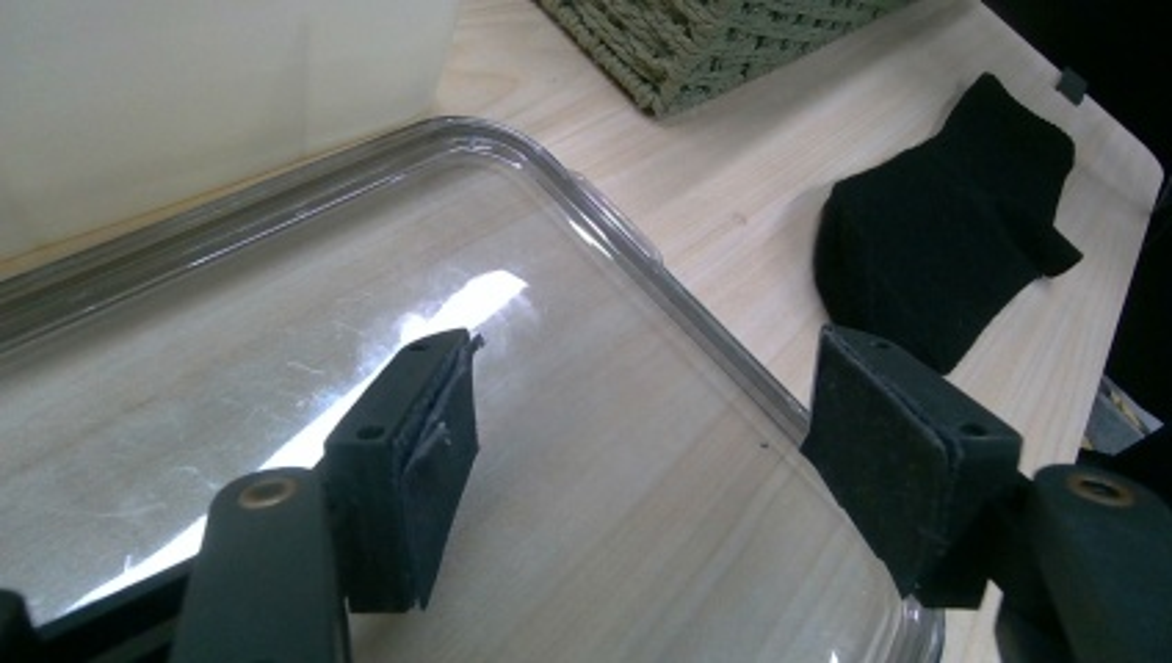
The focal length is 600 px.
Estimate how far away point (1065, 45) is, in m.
0.449
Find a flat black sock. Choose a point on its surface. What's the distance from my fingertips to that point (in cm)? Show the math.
Where the fingertips would meet: at (642, 365), depth ≈ 11.2 cm
Flat black sock: at (955, 236), depth ≈ 25.5 cm
Forward = object depth - fingertip depth = 25.5 - 11.2 = 14.3 cm
Right of the fingertips ≈ 14.8 cm
Down from the fingertips ≈ -4.7 cm
Straight-line distance = √(forward² + right² + down²) = √(14.3² + 14.8² + (-4.7)²) = 21.1 cm
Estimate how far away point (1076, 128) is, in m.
0.392
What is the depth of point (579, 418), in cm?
15.4
